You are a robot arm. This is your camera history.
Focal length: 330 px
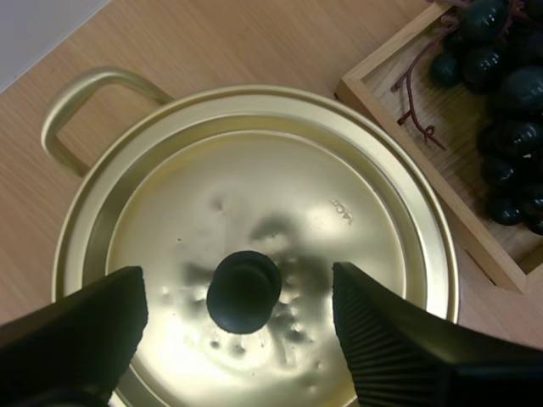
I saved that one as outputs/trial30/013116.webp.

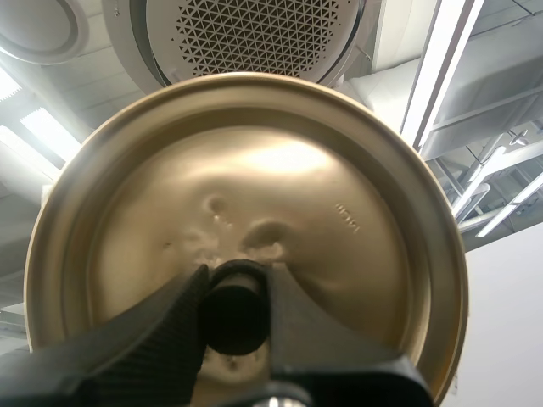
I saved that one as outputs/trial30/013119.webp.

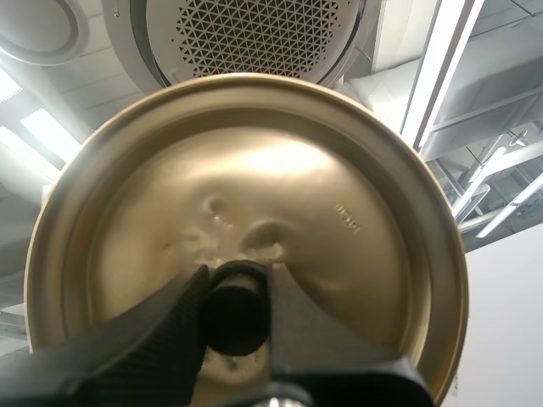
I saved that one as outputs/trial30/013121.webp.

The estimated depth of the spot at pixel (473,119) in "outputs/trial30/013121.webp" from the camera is 245.8 cm.
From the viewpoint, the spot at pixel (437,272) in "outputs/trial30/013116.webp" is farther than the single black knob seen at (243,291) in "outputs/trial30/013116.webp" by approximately 2.6 cm.
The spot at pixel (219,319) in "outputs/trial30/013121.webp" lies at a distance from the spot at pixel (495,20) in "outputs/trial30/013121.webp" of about 296.8 cm.
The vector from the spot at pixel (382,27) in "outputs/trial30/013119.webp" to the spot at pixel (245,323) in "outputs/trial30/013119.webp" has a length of 249.8 cm.
